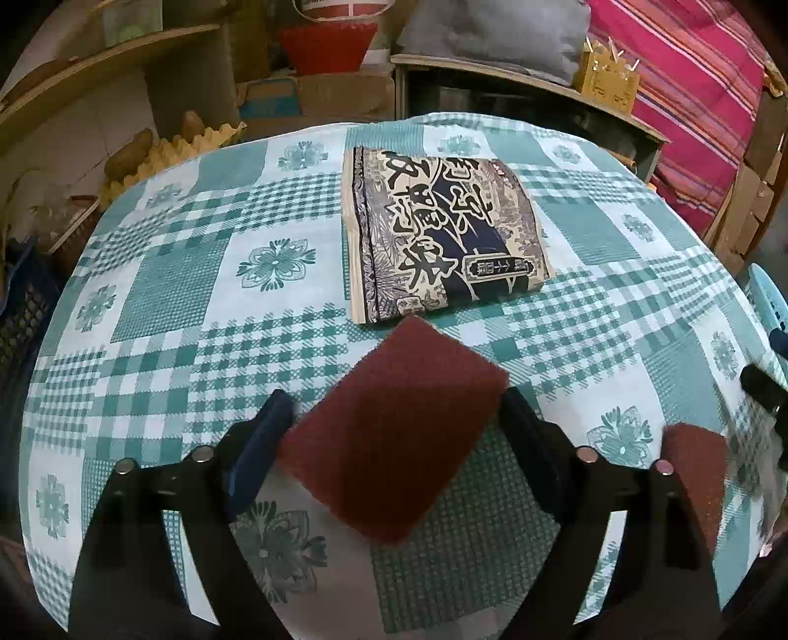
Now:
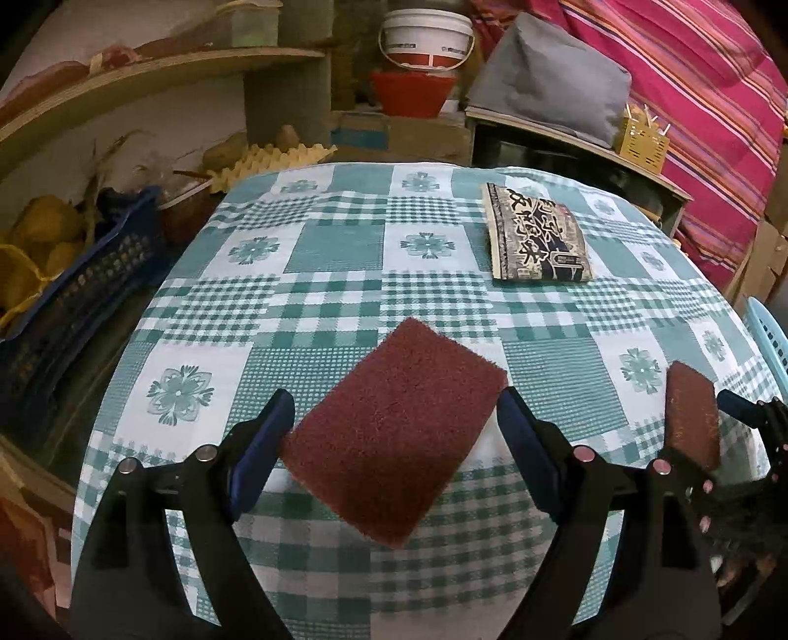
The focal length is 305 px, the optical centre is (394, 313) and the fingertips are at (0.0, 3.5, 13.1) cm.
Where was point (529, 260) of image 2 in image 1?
[419, 281]
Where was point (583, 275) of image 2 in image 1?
[530, 282]
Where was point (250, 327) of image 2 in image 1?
[81, 428]
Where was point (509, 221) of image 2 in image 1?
[380, 212]
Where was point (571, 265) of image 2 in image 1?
[504, 275]
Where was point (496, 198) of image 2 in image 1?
[361, 171]
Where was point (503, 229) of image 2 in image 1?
[368, 229]
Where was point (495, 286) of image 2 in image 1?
[361, 333]
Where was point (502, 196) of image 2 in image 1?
[371, 166]
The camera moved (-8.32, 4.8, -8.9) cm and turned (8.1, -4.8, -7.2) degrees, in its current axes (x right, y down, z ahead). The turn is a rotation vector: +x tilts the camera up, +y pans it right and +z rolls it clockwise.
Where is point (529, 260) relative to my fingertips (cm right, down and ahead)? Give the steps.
In image 1: (419, 281)
Lens distortion: too large to triangulate
Depth ≈ 22.0 cm
Right of the camera ≈ 10.6 cm
Down from the camera ≈ -4.1 cm
From the fingertips = (right, down, depth) − fingertips = (10.6, -4.1, 22.0) − (0.0, 3.5, 13.1) = (10.6, -7.6, 8.9) cm
Between the fingers? no
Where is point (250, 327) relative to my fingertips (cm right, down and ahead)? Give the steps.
In image 1: (81, 428)
Lens distortion: too large to triangulate
Depth ≈ 18.7 cm
Right of the camera ≈ -9.6 cm
Down from the camera ≈ 0.9 cm
From the fingertips = (right, down, depth) − fingertips = (-9.6, 0.9, 18.7) − (0.0, 3.5, 13.1) = (-9.6, -2.6, 5.6) cm
Between the fingers? no
